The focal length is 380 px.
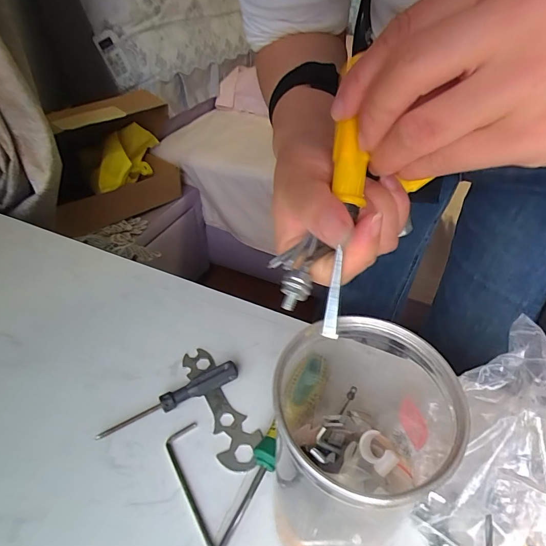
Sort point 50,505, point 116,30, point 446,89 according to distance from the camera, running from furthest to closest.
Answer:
point 116,30 → point 50,505 → point 446,89

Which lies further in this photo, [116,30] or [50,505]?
[116,30]

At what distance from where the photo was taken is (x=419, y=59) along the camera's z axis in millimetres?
126

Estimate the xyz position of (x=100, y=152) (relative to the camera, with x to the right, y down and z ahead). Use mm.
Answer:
(-436, -304, 957)

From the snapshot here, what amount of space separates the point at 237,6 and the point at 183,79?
0.433m

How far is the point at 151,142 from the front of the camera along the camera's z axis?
3.502ft

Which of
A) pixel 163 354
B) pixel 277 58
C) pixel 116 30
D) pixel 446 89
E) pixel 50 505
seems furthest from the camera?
pixel 116 30

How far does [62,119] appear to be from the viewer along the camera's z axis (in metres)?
0.742

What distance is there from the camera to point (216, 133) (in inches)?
47.79

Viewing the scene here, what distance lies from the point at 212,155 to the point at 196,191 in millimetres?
117

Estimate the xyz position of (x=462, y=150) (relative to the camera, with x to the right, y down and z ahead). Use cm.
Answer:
(7.2, -4.6, 14.1)

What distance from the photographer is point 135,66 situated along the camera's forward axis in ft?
3.452

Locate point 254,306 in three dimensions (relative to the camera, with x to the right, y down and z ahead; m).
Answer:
(-0.020, 0.037, 0.411)

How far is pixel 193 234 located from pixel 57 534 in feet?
3.040

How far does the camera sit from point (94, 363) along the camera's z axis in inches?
15.30

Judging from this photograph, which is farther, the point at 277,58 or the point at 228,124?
the point at 228,124

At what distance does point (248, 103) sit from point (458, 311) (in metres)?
1.090

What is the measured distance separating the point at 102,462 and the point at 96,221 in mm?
683

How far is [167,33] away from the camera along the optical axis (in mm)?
1108

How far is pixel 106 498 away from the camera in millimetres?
291

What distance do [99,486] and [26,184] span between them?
1.840 ft

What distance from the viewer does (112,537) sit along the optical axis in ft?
0.888

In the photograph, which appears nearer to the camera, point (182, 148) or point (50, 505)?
point (50, 505)
